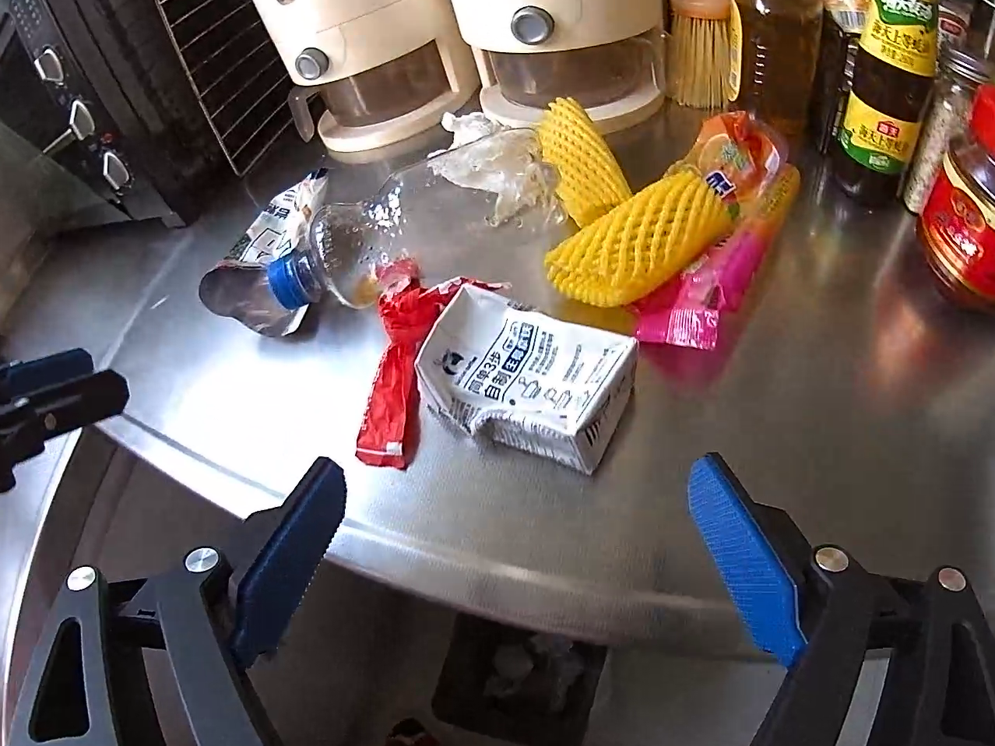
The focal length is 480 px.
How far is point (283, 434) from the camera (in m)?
0.222
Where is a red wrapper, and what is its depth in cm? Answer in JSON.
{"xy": [395, 369], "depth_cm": 22.1}
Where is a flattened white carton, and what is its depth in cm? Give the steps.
Pixel: (530, 388)
Endpoints: (498, 443), (549, 315)
Size in pixels = √((549 − 498)² + (443 − 315)²) = 138 px
True size ≈ 5.6 cm
Distance from the camera = focal length × true size ÷ size in pixels = 480 × 5.6 ÷ 138 = 19.5 cm
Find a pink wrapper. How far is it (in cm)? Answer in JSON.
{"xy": [709, 290], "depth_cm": 18.6}
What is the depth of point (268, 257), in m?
0.272
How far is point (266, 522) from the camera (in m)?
0.080
